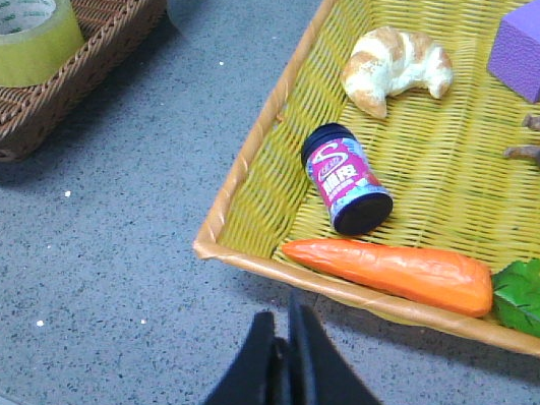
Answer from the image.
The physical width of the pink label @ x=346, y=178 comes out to 4.2 centimetres.
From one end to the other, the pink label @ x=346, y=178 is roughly 8.8 centimetres.
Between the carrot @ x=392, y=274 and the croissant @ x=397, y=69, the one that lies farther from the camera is the croissant.
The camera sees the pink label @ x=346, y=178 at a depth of 35.8 centimetres.
